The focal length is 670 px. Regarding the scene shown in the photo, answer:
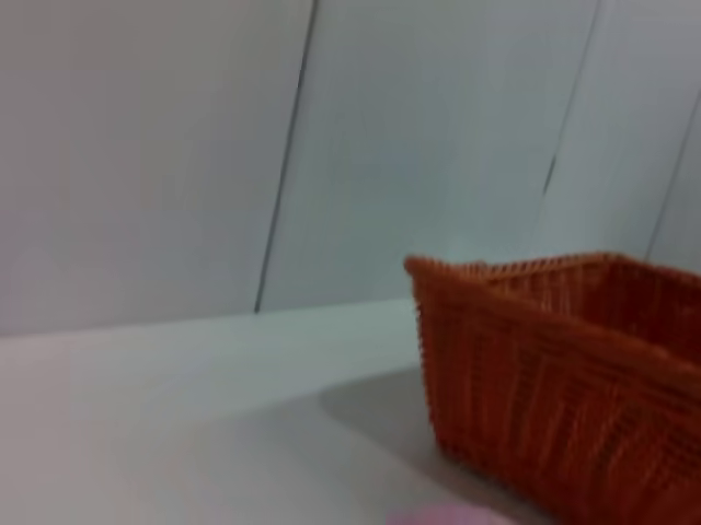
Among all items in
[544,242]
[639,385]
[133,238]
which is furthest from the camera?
[544,242]

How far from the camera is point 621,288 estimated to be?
0.576 m

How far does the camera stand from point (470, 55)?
0.609 metres

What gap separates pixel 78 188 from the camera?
0.434 meters

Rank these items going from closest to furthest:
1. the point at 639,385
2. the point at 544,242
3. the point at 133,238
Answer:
the point at 639,385 < the point at 133,238 < the point at 544,242

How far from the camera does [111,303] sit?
479mm

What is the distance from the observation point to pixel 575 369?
0.341 meters

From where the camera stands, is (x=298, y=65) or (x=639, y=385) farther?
(x=298, y=65)

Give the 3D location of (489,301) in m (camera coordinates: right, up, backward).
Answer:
(0.080, -0.020, -0.365)

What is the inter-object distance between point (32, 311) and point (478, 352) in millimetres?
290

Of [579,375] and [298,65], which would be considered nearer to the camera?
[579,375]

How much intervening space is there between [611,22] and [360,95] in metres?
0.351

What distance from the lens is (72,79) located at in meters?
0.408

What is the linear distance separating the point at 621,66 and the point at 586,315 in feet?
1.166

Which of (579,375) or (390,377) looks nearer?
(579,375)

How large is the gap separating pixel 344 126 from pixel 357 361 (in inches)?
7.58

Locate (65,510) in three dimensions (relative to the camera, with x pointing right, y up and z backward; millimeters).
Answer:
(-126, -112, -306)

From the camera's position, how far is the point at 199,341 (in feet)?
1.651

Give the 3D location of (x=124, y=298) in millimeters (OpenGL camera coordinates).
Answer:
(-158, -24, -484)

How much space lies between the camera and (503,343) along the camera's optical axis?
0.367m

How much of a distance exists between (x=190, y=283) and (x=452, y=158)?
28.4 centimetres

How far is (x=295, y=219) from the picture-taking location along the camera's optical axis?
1.809ft

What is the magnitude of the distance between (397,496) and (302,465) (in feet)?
0.183
